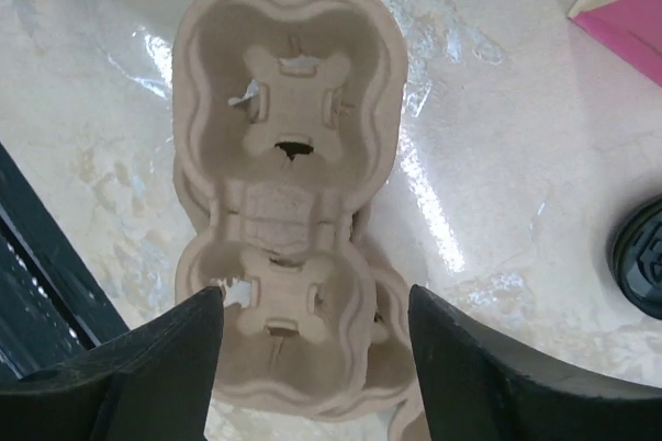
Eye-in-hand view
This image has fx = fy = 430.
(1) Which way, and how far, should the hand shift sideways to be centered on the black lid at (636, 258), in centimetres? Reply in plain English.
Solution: The left/right displacement of the black lid at (636, 258) relative to the tool tip is 22cm right.
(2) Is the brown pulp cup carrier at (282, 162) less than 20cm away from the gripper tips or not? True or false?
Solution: true
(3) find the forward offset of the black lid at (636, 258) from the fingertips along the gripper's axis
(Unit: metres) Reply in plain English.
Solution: The axial distance from the jaws to the black lid at (636, 258) is 0.10m.
